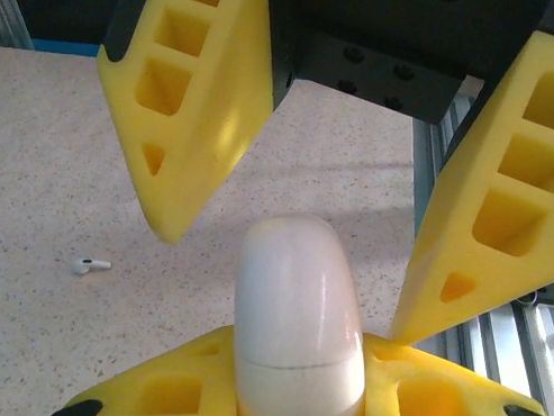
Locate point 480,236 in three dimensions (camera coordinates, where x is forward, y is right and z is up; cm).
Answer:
(8.7, 4.1, -0.6)

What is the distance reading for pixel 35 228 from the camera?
0.434 m

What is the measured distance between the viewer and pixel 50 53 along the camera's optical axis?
0.721 metres

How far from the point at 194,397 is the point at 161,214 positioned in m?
0.035

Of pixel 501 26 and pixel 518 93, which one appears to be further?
pixel 501 26

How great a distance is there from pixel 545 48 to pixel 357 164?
0.435 m

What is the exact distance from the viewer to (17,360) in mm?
336

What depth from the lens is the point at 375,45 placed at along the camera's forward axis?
12.5 cm

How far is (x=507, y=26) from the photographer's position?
102 mm

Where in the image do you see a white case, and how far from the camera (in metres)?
[298, 344], 0.060 metres

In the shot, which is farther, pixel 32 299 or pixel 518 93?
pixel 32 299

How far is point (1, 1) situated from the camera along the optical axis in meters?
0.724

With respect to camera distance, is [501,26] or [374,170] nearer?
[501,26]

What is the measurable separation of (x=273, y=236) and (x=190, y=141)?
0.098 ft

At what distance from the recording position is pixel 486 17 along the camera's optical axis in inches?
4.03

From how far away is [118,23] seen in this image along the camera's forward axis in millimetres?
90

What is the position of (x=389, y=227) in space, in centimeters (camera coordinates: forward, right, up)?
(43.1, 11.2, -1.9)

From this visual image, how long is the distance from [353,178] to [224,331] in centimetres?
41.8
